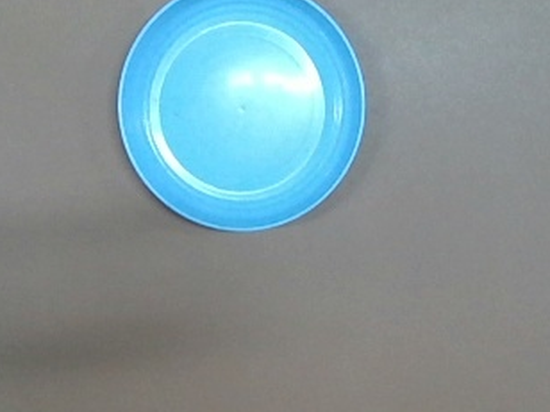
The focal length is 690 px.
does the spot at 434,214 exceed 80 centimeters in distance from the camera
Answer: No
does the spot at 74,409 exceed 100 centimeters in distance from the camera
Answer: No
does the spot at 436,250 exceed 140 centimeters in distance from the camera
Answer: No
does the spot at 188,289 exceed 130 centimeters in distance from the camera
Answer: No
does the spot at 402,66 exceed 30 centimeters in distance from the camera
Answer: Yes
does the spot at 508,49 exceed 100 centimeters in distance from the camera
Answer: No
